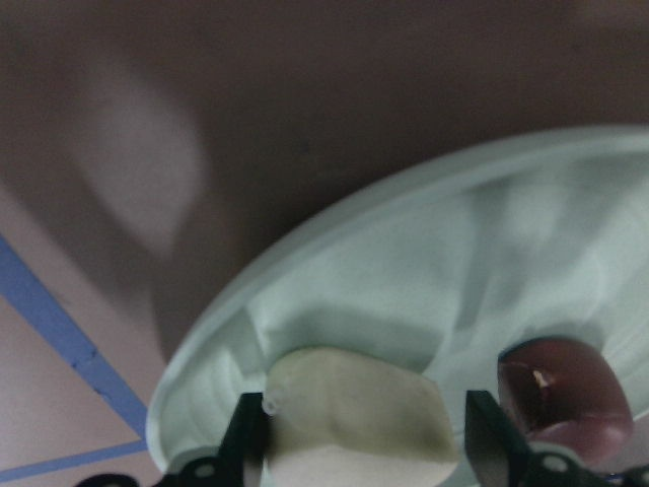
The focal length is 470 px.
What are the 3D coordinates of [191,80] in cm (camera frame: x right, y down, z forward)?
(-2.5, -2.9, 8.5)

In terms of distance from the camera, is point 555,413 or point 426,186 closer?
point 426,186

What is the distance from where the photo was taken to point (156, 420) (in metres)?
0.116

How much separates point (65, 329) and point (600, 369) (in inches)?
6.88

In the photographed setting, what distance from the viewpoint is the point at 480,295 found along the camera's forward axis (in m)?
0.150

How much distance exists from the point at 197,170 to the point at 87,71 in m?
0.027

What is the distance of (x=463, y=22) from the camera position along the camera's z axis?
3.44 inches

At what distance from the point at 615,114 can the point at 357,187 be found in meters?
0.063

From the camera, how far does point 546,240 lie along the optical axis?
0.445 feet

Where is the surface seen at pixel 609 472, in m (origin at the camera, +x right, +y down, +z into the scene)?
(0.231, 0.188, 0.382)

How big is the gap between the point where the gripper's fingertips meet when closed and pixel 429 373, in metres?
0.034

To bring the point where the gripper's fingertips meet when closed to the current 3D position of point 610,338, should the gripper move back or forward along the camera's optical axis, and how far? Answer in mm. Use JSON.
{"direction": "forward", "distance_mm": 25}

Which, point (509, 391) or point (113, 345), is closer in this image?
point (113, 345)

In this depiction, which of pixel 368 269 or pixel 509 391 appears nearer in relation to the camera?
pixel 368 269

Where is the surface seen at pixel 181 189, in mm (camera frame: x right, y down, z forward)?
(-32, -12, 101)

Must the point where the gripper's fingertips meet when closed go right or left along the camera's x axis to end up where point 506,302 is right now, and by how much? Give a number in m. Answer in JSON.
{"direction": "right", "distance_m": 0.047}

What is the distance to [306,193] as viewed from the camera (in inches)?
4.26

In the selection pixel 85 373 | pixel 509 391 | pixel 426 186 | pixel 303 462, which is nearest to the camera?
pixel 426 186

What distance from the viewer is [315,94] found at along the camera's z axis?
0.092m

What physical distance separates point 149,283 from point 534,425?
0.132 metres

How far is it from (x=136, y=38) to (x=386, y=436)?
0.111 m

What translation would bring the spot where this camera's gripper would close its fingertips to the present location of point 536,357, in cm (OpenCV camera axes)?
(6.3, -1.7, 0.8)

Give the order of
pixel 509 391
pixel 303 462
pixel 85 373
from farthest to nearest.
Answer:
1. pixel 509 391
2. pixel 85 373
3. pixel 303 462

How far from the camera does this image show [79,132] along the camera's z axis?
0.288 feet

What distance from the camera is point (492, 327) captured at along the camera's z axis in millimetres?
164

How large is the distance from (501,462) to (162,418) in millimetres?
87

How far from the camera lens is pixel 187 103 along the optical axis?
8.8 centimetres
